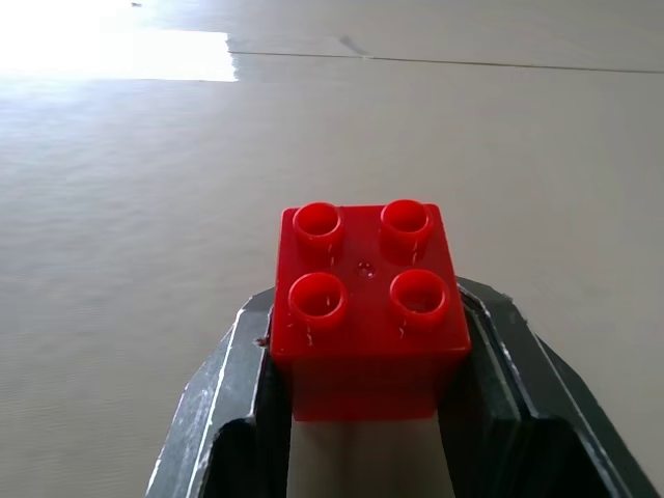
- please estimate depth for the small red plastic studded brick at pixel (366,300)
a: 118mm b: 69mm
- b
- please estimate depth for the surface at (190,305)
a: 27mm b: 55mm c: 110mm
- c
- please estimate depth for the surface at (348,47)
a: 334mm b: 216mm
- b
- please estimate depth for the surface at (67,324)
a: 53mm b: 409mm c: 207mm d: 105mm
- d
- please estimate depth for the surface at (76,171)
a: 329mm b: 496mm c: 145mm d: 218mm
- c
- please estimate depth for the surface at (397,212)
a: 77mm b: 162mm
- a
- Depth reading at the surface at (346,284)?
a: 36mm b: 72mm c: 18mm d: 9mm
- b
